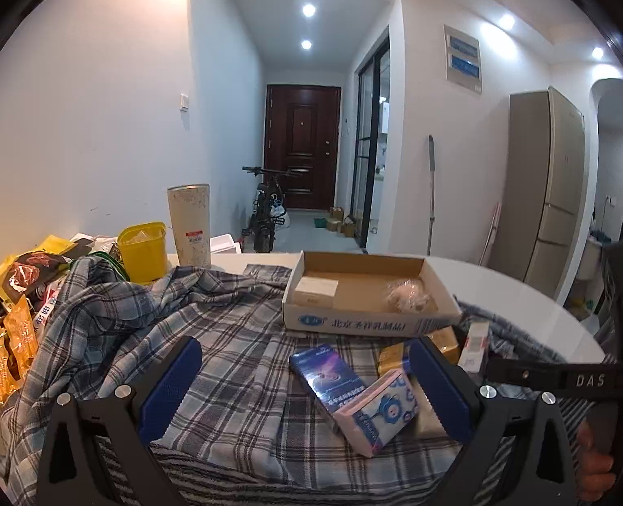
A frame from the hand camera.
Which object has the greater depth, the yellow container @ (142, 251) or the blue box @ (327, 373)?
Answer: yellow container
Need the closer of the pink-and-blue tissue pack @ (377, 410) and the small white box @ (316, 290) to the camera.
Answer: pink-and-blue tissue pack
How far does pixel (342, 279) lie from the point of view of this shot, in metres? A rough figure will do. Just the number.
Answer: 0.45
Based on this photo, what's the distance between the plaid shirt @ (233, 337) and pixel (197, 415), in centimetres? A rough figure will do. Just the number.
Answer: 12
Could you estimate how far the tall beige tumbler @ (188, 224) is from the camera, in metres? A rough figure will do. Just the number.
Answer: 0.41
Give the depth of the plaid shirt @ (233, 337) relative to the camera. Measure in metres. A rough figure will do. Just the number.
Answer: 0.30
